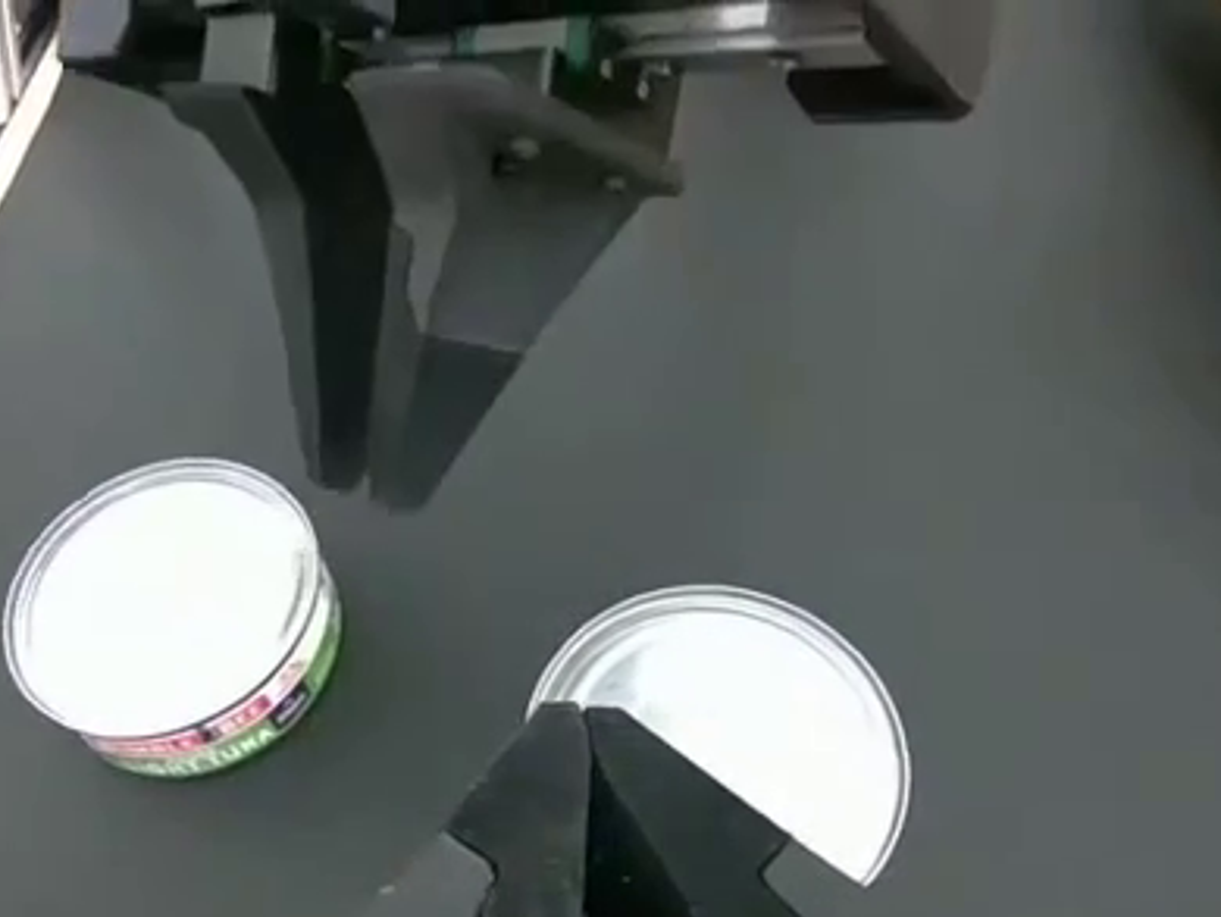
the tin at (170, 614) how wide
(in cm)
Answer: 8.2 cm
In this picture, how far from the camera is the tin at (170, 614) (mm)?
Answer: 267 mm
